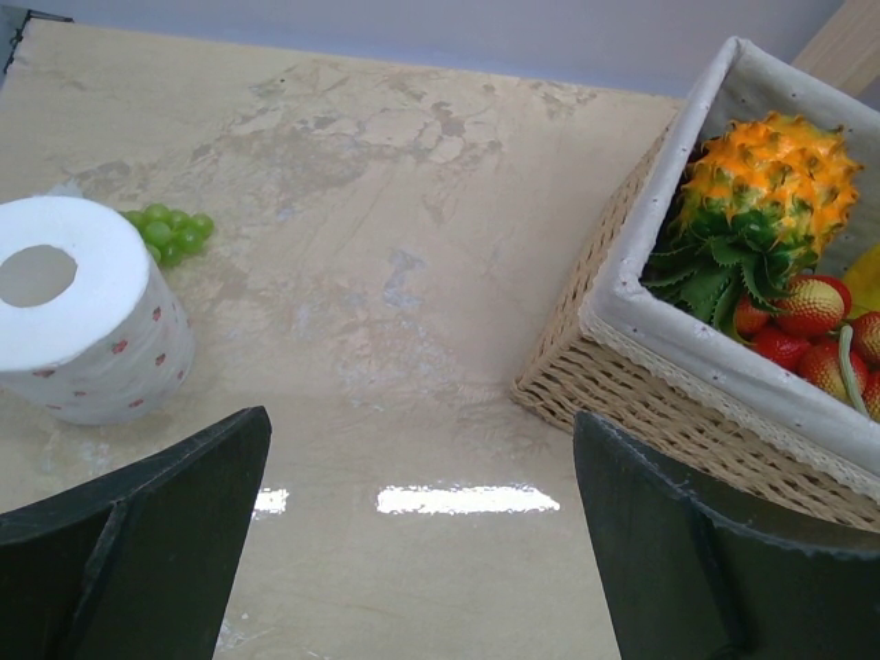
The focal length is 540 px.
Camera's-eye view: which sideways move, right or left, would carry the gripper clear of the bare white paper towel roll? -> right
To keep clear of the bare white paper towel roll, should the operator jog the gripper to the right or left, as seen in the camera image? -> right
